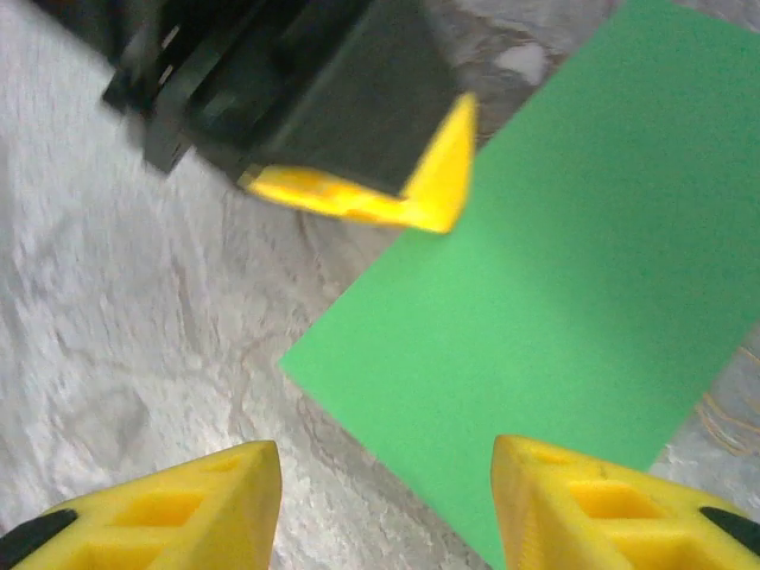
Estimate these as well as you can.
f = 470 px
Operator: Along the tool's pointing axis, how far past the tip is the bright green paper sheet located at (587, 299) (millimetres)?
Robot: Still 59 mm.
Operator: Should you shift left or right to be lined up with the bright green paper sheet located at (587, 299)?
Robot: The answer is right.
